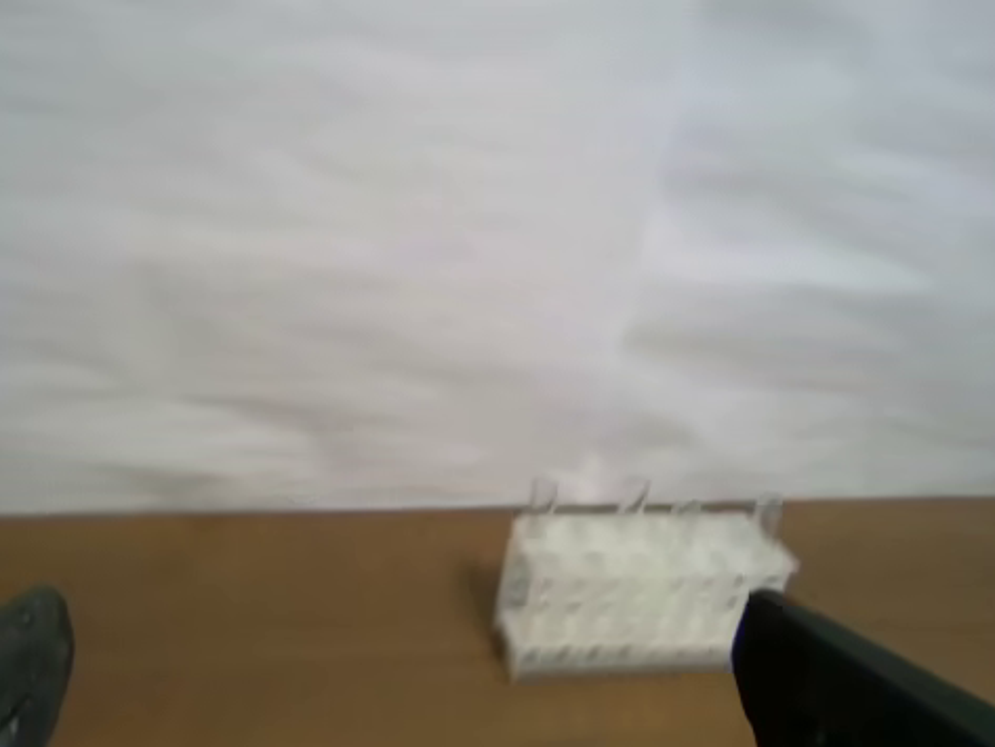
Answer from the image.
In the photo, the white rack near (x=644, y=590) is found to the right of the gripper.
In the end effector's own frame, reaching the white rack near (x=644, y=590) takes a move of 5.5 inches right, 9.4 inches down and 10.4 inches forward.
